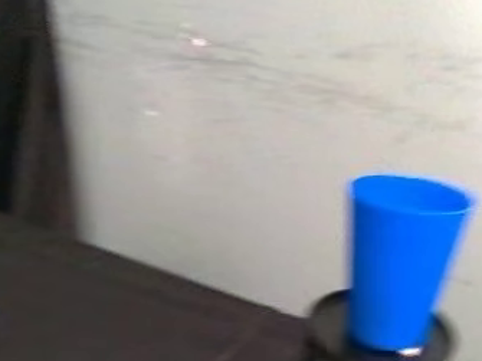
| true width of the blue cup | 4.8 centimeters |
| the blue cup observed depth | 26.2 centimeters |
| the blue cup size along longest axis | 9.4 centimeters |
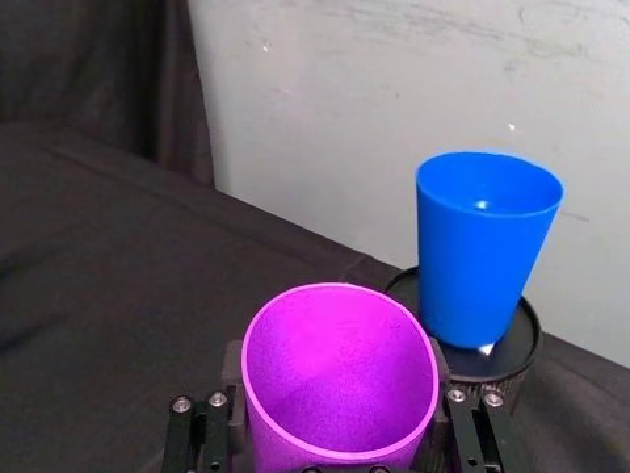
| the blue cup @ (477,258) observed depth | 22.0 centimeters |
